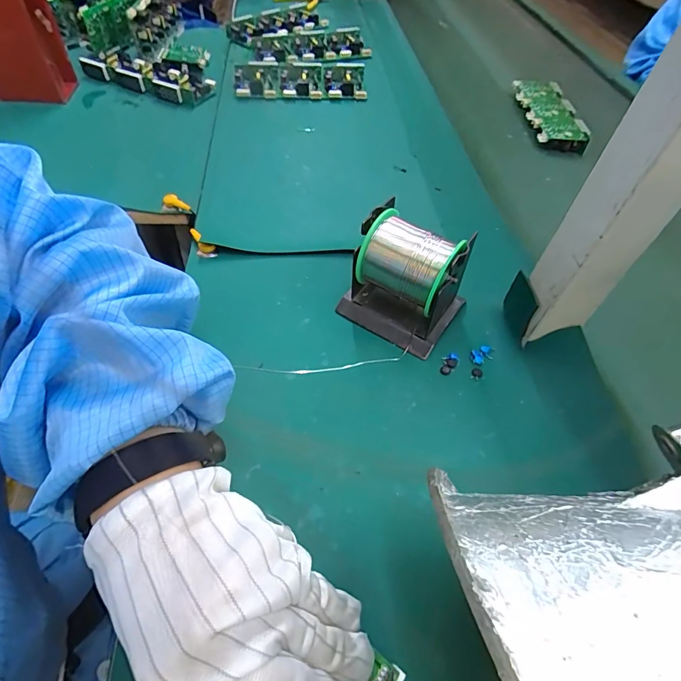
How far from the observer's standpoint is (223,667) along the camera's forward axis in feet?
0.510

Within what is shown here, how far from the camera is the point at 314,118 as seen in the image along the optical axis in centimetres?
59.5

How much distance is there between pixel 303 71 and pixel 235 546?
66.6 cm

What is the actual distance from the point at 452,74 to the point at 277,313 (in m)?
0.673

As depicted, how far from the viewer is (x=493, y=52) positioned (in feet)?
2.363

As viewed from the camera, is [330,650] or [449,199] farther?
[449,199]

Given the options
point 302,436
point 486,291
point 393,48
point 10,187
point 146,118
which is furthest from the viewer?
point 393,48

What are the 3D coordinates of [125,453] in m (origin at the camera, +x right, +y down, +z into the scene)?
(-0.106, 0.055, 0.205)

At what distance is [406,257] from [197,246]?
0.214m

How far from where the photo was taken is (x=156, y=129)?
608 mm

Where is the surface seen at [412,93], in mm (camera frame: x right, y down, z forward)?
(107, -370, 624)

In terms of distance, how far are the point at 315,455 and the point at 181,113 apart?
1.871 ft

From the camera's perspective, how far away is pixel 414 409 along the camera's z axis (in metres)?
0.325

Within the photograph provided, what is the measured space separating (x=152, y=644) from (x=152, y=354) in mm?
122

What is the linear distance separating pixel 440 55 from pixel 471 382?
75.1 cm

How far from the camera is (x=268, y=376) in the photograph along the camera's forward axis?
0.333 meters

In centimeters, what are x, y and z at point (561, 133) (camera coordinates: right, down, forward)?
(30.2, -28.4, 57.1)

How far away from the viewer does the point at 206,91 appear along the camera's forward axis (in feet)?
2.096

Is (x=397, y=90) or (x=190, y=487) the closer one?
(x=190, y=487)

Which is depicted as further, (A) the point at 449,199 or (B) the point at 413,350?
(A) the point at 449,199

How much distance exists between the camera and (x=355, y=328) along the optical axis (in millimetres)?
371

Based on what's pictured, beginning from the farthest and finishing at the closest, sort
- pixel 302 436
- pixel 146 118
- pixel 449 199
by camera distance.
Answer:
pixel 146 118, pixel 449 199, pixel 302 436

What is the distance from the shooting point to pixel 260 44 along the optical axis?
69.1cm
